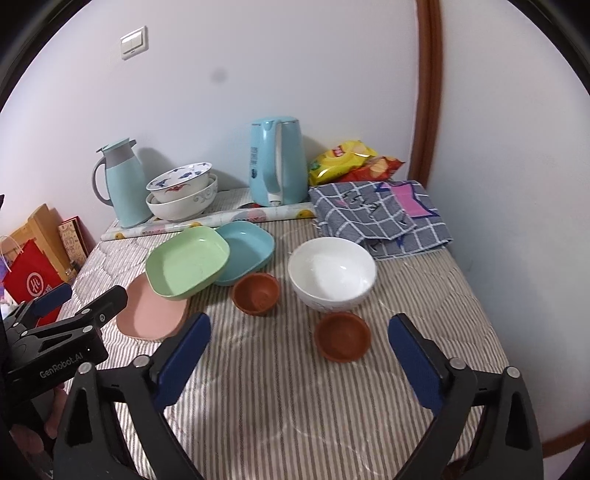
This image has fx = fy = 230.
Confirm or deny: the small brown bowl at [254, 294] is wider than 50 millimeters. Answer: yes
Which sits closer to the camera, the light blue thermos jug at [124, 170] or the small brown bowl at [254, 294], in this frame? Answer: the small brown bowl
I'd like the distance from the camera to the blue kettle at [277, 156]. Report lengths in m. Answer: 0.416 meters
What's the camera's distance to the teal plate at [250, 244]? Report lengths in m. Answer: 0.429 meters
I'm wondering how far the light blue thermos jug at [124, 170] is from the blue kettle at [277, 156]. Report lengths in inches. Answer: 16.2 inches
